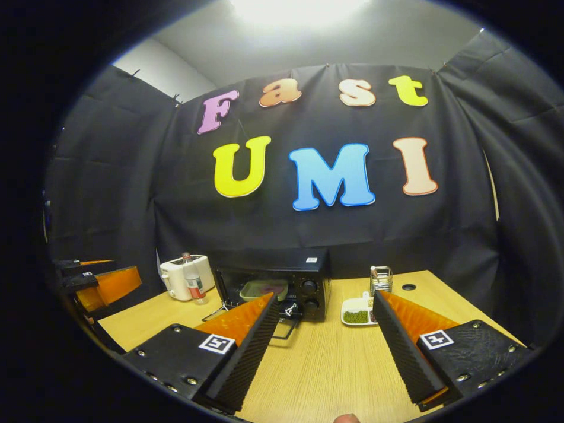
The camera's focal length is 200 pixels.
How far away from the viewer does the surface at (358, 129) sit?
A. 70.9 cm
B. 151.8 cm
A
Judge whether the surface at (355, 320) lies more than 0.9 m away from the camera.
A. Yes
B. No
B
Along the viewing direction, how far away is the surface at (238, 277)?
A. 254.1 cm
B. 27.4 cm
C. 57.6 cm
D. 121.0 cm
C
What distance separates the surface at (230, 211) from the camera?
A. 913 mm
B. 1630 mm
A
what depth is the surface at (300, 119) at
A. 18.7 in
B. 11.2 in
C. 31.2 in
C
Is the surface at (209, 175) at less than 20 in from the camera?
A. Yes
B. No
B
